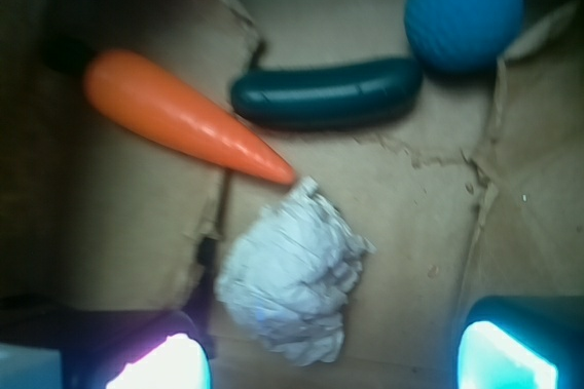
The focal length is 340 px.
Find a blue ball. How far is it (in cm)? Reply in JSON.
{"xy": [463, 12], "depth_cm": 10.5}
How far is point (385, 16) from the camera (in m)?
0.137
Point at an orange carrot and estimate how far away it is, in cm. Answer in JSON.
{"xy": [181, 115], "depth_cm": 12.6}
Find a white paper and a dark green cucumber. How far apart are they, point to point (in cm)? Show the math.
White paper: at (292, 275), depth ≈ 9.7 cm
Dark green cucumber: at (327, 90), depth ≈ 12.2 cm
Offset across the image ≈ 6.3 cm
Depth offset = 12.2 - 9.7 = 2.5 cm
Distance = sqrt(offset across the image^2 + depth offset^2) = sqrt(6.3^2 + 2.5^2) = 6.8 cm
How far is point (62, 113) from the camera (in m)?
0.155
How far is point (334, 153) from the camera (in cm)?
14.1
